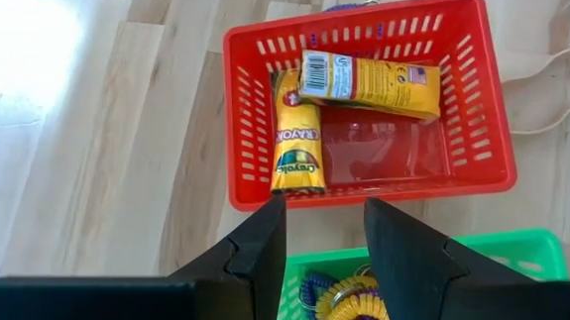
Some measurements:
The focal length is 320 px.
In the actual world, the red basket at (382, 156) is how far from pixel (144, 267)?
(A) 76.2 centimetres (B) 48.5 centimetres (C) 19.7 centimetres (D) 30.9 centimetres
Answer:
(C) 19.7 centimetres
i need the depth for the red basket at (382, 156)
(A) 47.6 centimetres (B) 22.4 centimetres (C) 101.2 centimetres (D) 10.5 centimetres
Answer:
(B) 22.4 centimetres
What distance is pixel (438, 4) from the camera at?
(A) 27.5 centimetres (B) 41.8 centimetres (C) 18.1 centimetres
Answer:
(C) 18.1 centimetres
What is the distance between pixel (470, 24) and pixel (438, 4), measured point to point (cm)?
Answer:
2.2 centimetres
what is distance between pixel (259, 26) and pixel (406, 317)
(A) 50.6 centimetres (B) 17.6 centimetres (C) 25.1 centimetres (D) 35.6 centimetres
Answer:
(B) 17.6 centimetres
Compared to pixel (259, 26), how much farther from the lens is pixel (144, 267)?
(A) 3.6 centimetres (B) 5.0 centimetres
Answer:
(B) 5.0 centimetres
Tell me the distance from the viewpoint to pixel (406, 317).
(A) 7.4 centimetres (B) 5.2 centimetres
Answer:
(A) 7.4 centimetres
